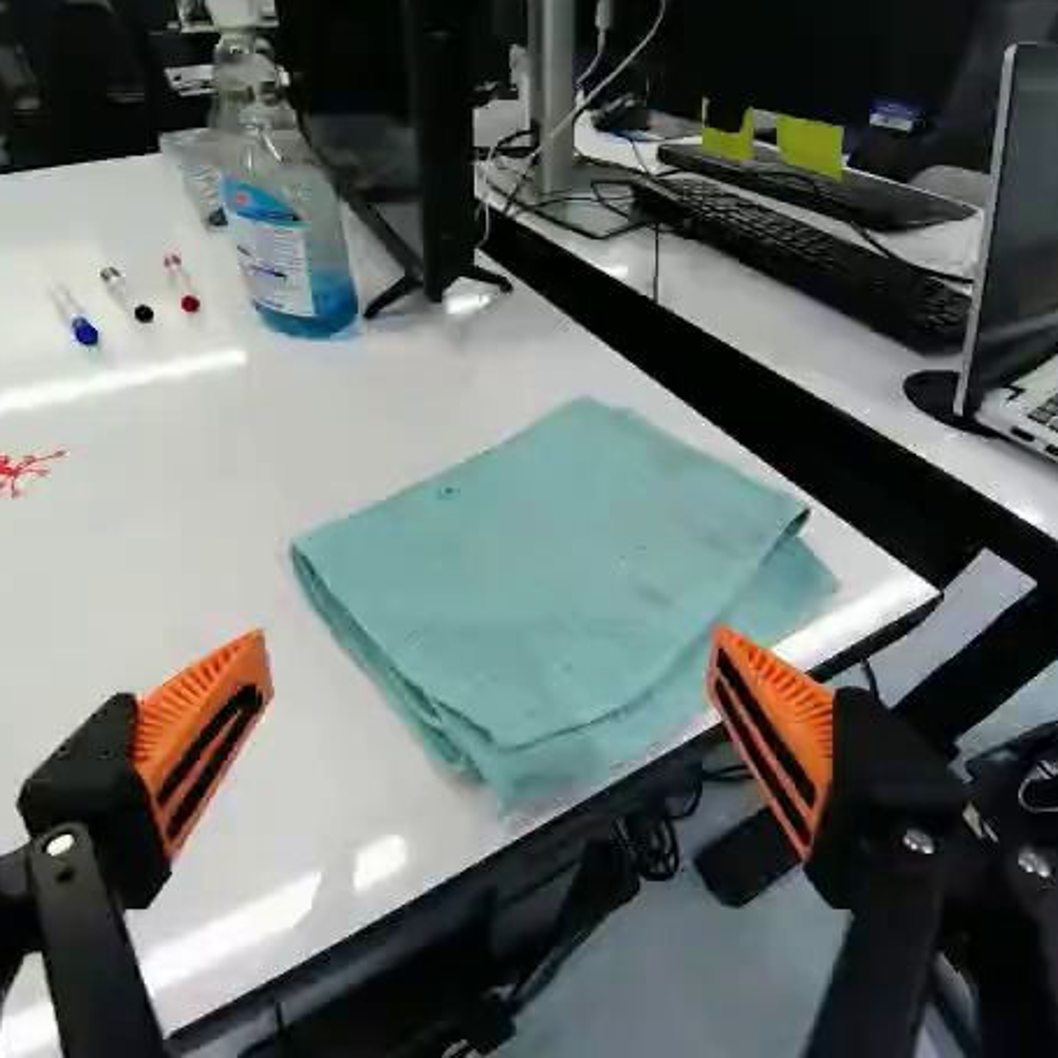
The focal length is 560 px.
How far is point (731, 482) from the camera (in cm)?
32.9
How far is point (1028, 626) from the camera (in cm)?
49.1
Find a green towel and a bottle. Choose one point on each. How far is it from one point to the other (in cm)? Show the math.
Green towel: at (531, 598), depth ≈ 27.6 cm
Bottle: at (282, 203), depth ≈ 42.6 cm
Gap in the image plane ≈ 33.5 cm
Depth gap = 42.6 - 27.6 = 15.0 cm
Total distance = √(gap in the image plane² + depth gap²) = √(33.5² + 15.0²) = 36.7 cm
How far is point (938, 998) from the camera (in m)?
0.74
